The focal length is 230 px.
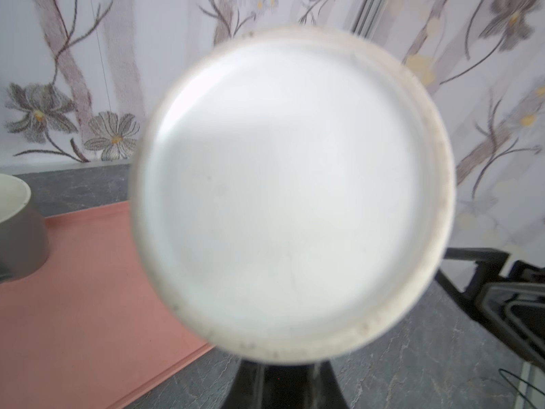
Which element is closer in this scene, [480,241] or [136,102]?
[136,102]

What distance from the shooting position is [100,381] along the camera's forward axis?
25.6 cm

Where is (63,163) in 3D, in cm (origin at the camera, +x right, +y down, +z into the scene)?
(-40.1, -7.5, 46.6)

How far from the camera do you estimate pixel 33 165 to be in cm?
44.2

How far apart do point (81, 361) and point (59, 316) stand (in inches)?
2.34

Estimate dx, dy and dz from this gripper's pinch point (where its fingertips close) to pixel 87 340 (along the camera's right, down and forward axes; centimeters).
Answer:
(-21.5, 9.5, 18.1)

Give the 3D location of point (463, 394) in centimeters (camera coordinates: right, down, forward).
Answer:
(30.3, 28.2, 34.5)

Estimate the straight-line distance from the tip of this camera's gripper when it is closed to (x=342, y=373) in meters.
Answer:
0.303

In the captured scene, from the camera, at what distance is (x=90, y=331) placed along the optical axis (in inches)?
11.08

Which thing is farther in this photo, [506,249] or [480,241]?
[480,241]

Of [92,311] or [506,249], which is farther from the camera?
[506,249]

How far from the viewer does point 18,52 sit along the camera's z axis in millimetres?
357

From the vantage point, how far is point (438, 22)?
49.2cm

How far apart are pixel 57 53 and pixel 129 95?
10.4 centimetres

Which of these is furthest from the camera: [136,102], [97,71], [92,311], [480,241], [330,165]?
[480,241]

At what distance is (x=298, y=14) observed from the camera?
21.01 inches

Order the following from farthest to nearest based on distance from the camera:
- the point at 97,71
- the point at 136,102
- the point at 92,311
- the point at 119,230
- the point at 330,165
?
the point at 136,102 → the point at 97,71 → the point at 119,230 → the point at 92,311 → the point at 330,165

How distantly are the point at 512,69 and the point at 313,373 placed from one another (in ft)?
2.126

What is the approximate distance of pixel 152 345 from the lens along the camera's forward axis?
0.288 metres

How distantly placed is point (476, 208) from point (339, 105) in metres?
0.639

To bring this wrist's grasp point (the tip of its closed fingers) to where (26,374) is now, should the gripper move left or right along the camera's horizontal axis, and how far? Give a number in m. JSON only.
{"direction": "left", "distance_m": 0.250}

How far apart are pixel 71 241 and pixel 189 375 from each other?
0.246 m

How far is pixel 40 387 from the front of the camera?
0.243 m

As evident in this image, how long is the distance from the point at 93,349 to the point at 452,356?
540 mm

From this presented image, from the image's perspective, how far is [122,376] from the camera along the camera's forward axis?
0.861ft

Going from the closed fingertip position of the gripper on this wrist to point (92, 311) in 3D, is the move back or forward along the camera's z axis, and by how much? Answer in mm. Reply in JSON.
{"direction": "forward", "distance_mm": 201}

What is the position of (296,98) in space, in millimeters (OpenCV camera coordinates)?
(7, -29, 66)
